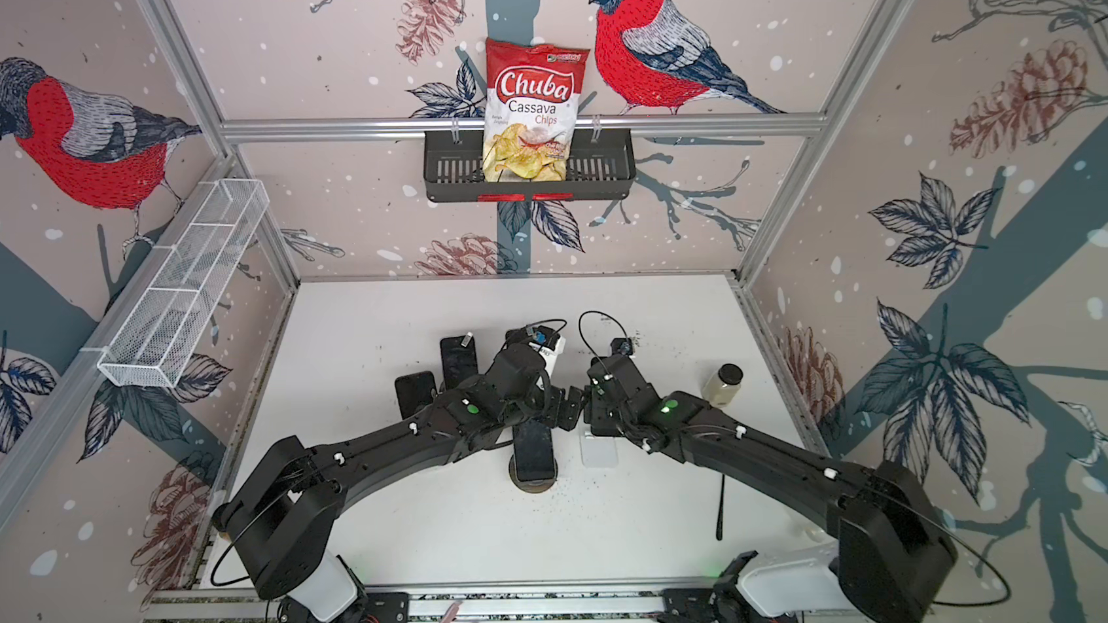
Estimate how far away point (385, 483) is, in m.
0.51
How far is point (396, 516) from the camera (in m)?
0.86
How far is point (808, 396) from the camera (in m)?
1.04
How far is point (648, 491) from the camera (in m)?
0.88
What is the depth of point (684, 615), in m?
0.74
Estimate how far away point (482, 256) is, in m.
1.24
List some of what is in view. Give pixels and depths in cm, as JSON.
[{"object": "round wooden phone stand", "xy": [534, 487], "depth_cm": 87.6}]
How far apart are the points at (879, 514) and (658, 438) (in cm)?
22.4
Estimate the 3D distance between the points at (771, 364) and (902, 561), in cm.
72.8
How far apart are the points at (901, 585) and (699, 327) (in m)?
0.76
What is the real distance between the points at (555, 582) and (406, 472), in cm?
43.5
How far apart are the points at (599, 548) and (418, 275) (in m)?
0.79
